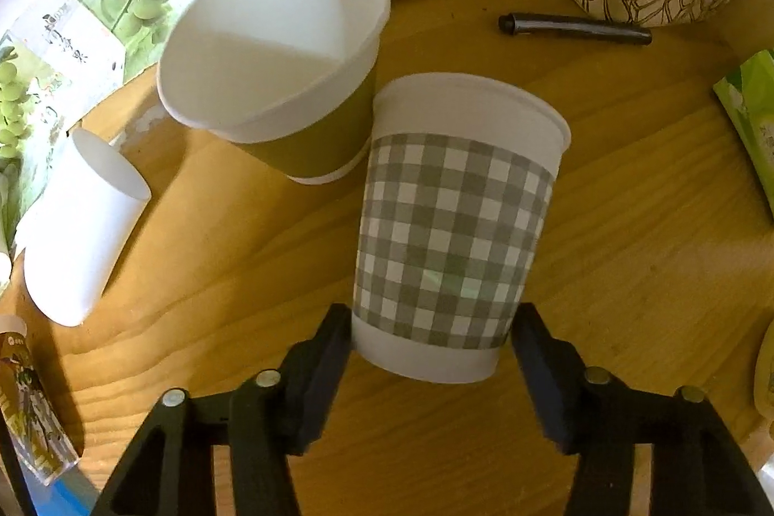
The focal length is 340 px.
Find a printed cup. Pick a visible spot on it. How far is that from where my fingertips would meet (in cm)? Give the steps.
Where the fingertips would meet: at (428, 313), depth ≈ 13.1 cm
Printed cup: at (467, 151), depth ≈ 8.8 cm
Ahead = object depth - fingertip depth = 8.8 - 13.1 = -4.3 cm
Right of the fingertips ≈ 1.0 cm
Down from the fingertips ≈ -5.4 cm
Straight-line distance = √(ahead² + right² + down²) = √((-4.3)² + 1.0² + (-5.4)²) = 7.0 cm
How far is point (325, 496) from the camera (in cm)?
12.3
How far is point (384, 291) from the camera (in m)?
0.095
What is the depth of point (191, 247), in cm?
14.0
